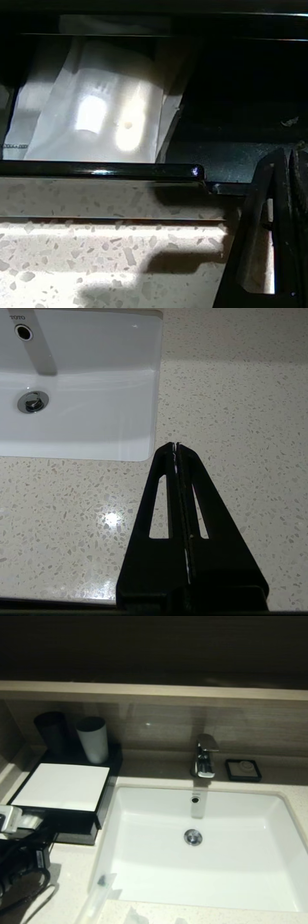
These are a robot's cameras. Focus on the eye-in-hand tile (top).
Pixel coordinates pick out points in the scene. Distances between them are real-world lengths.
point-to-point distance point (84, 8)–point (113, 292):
3.8 in
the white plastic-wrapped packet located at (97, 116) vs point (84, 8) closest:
point (84, 8)
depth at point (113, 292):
6.3 in
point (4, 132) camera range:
6.7 in
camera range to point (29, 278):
6.6 in
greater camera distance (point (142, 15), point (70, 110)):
point (70, 110)
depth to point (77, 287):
6.4 in
